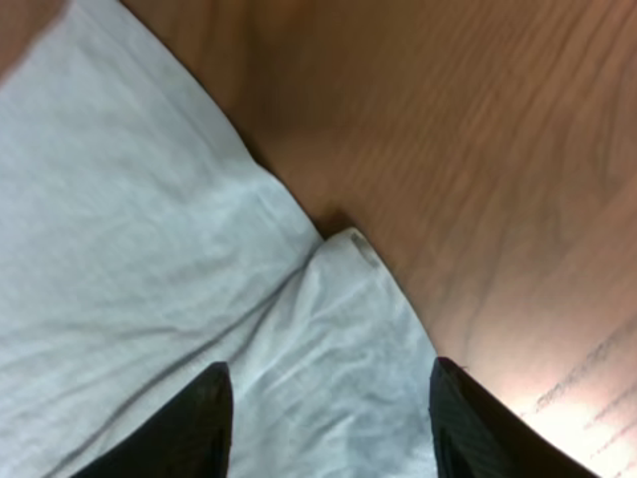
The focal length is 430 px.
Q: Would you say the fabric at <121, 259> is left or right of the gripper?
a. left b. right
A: a
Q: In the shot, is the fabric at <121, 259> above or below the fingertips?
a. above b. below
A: a
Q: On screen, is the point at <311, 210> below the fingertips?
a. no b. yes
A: a
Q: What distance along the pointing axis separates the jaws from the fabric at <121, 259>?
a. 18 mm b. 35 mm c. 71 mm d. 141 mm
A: d
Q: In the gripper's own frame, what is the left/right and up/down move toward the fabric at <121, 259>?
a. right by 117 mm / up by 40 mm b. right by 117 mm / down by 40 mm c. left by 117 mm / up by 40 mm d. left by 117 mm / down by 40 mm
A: d
